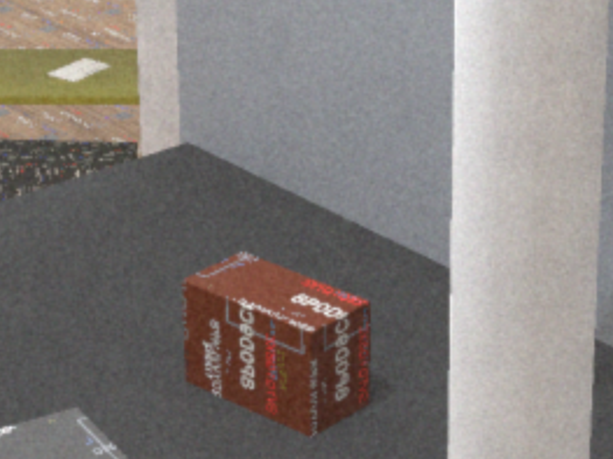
Is the spot at (x=262, y=399) in excess of 80 cm from the lens?
=> Yes
Is the spot at (x=318, y=301) in excess of 400 cm from the lens?
=> No
Is the spot at (x=75, y=425) in excess of 300 cm from the lens?
=> No
Is the spot at (x=278, y=311) in excess of 90 cm from the lens?
=> Yes
Is the spot at (x=467, y=404) in excess of 36 cm from the lens?
=> Yes
Is the spot at (x=278, y=234) in excess of 280 cm from the lens?
=> No
Quick check: how far is the spot at (x=462, y=427) from the spot at (x=278, y=311)?
=> 52 cm
